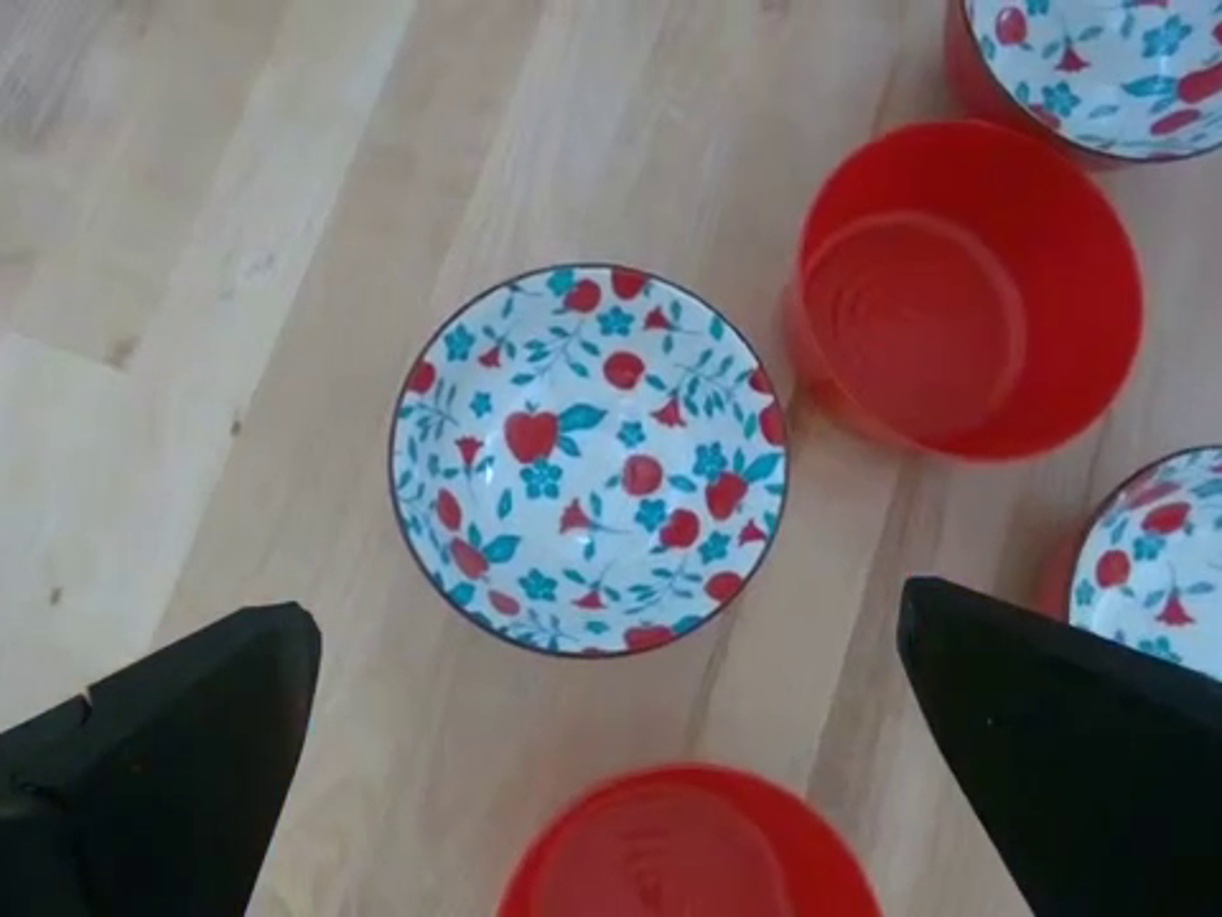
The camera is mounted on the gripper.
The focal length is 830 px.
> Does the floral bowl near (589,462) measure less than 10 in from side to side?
yes
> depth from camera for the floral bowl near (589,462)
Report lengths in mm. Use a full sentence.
The floral bowl near (589,462) appears at a camera distance of 292 mm.
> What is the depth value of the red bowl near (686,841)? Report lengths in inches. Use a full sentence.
In this image, the depth of the red bowl near (686,841) is roughly 11.1 in.
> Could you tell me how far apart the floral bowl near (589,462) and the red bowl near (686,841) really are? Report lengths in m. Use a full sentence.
Taking depth into account, the floral bowl near (589,462) and the red bowl near (686,841) are 0.135 m apart.
